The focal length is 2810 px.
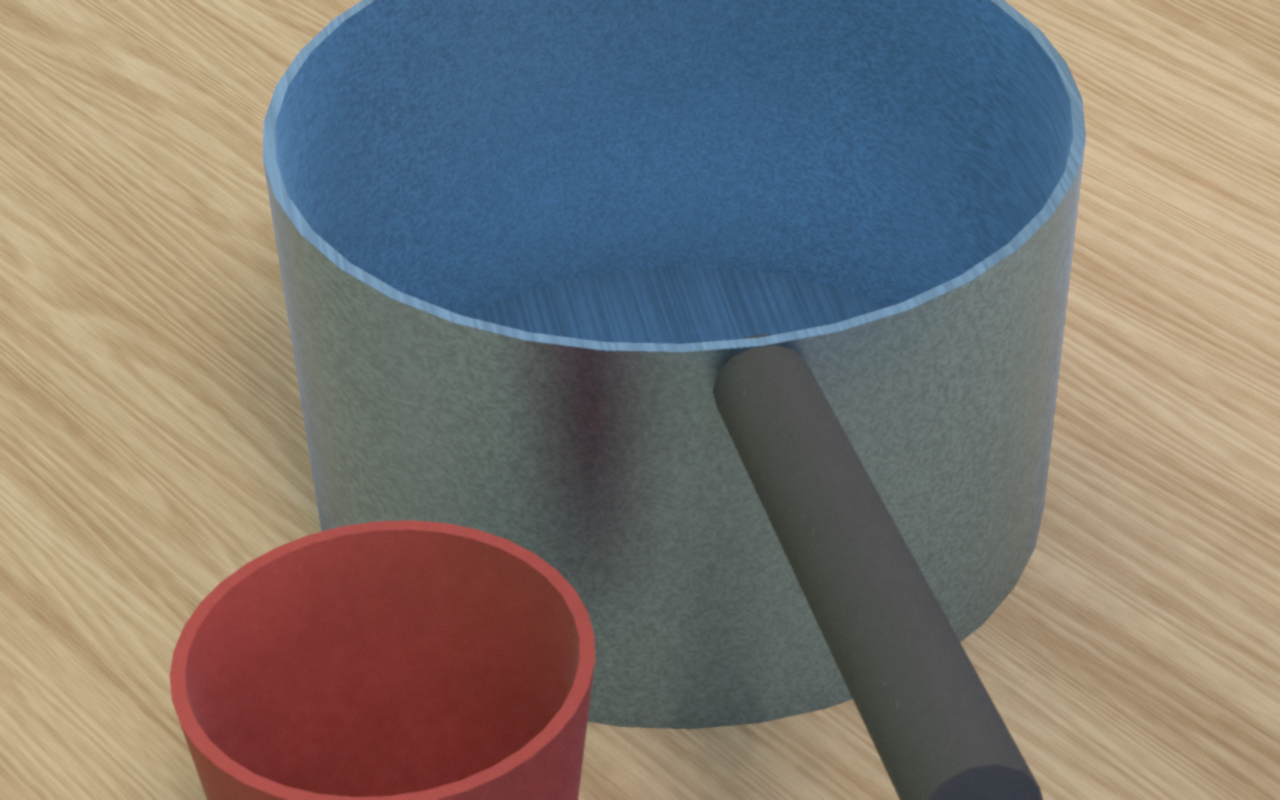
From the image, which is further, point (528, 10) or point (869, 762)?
point (528, 10)

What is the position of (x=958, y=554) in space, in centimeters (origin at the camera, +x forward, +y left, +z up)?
(67.8, -7.7, -3.7)

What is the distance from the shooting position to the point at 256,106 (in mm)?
914

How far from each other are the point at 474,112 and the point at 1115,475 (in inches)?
7.92

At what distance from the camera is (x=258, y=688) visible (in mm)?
584

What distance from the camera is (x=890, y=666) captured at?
0.492 m

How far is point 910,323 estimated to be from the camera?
24.36 inches

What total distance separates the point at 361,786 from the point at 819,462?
0.132m

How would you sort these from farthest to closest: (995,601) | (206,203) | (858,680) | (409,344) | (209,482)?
(206,203), (209,482), (995,601), (409,344), (858,680)

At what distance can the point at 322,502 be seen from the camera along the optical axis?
71.6 centimetres

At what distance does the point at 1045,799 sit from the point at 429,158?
0.250 meters

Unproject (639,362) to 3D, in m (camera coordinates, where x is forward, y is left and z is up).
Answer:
(0.608, 0.000, 0.008)

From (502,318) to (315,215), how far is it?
0.312 feet

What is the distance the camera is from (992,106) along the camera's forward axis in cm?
73.9

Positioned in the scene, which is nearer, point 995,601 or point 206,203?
point 995,601

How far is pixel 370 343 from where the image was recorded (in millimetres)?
641

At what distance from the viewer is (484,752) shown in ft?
1.988

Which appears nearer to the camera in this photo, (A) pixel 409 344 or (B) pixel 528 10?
(A) pixel 409 344

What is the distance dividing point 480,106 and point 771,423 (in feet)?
0.749

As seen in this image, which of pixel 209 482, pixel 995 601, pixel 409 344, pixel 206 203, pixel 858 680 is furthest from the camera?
pixel 206 203

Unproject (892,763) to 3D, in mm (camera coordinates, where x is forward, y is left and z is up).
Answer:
(478, -43, -62)

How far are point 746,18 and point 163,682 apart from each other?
243 mm

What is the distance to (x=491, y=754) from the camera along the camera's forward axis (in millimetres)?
605
